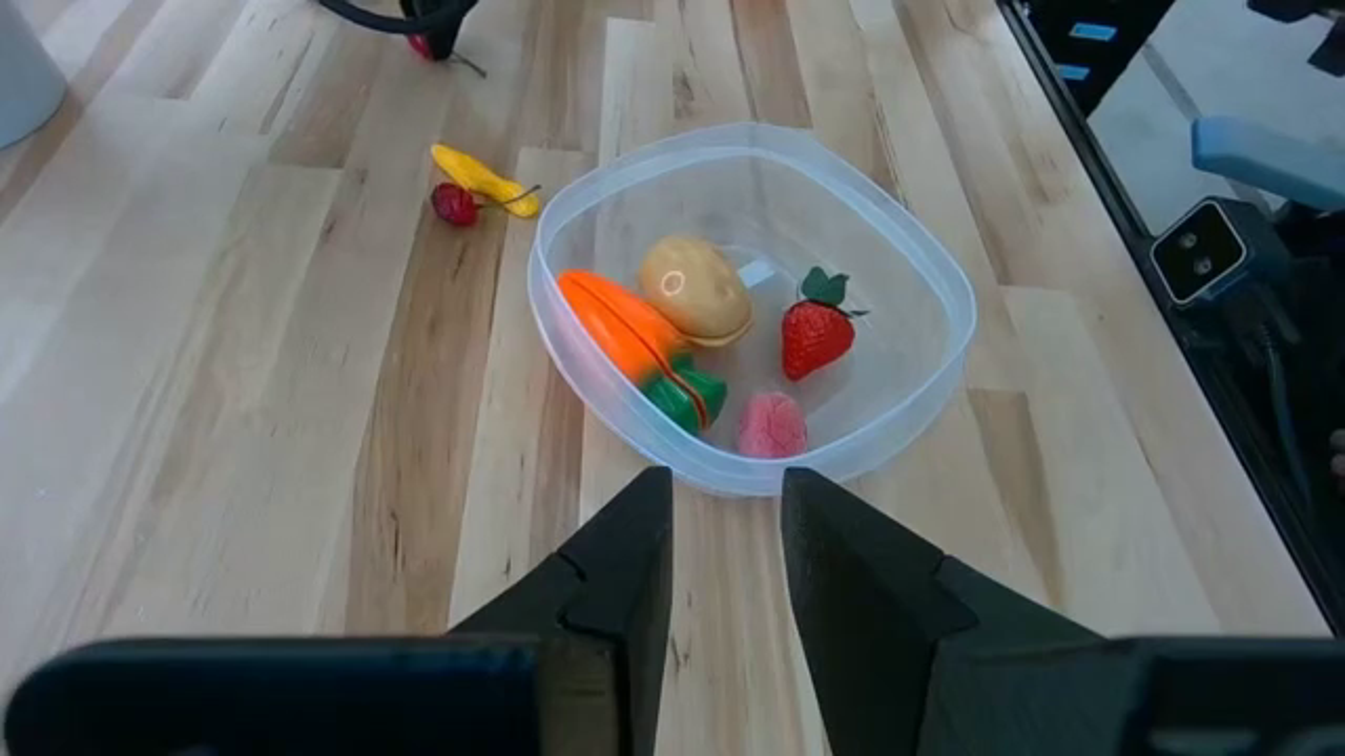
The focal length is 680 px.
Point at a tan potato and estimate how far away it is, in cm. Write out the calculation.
Pixel: (694, 290)
Edges: (653, 245), (741, 333)
Size in pixels = sqrt((741 - 653)^2 + (333 - 245)^2) = 124 px
True size: about 5.6 cm
Distance from the camera = focal length * true size / size in pixels = 680 * 5.6 / 124 = 30.7 cm
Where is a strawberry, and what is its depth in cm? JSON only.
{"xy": [814, 328], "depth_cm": 29.2}
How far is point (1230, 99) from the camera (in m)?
2.360
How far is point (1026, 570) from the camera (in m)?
0.281
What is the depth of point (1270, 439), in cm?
33.2
